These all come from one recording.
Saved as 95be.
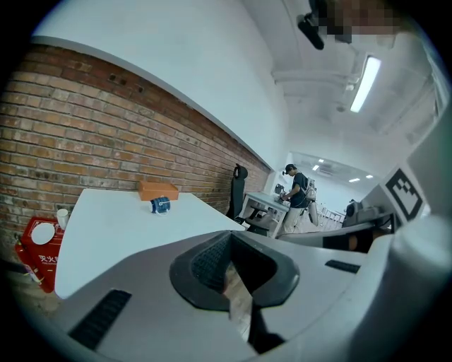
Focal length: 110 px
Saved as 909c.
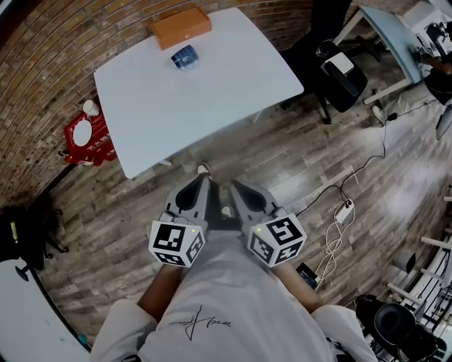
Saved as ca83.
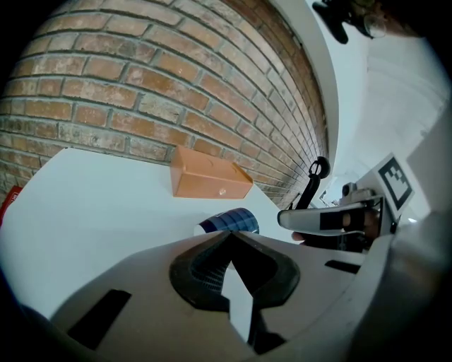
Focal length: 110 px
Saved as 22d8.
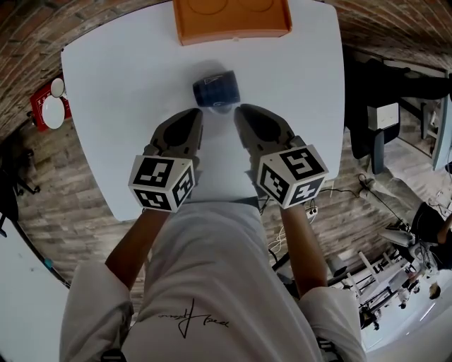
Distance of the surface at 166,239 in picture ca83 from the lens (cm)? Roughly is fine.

15

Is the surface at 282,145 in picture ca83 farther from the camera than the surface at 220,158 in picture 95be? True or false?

false

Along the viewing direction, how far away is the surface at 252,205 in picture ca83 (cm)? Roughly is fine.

38

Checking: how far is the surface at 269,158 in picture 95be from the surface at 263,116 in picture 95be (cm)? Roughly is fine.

90

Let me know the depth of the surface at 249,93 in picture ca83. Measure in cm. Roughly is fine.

30

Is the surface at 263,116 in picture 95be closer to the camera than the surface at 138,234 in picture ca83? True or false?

false

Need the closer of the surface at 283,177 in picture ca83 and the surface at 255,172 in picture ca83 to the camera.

surface at 255,172 in picture ca83

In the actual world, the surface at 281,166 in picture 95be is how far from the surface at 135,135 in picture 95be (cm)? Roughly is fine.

312

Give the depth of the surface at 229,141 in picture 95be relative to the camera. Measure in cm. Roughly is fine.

118

